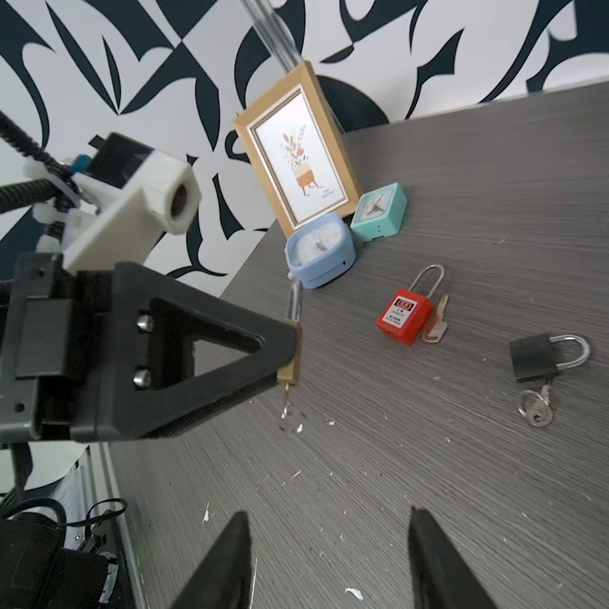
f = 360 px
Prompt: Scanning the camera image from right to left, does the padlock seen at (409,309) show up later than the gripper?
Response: no

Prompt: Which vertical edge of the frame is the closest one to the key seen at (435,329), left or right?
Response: right

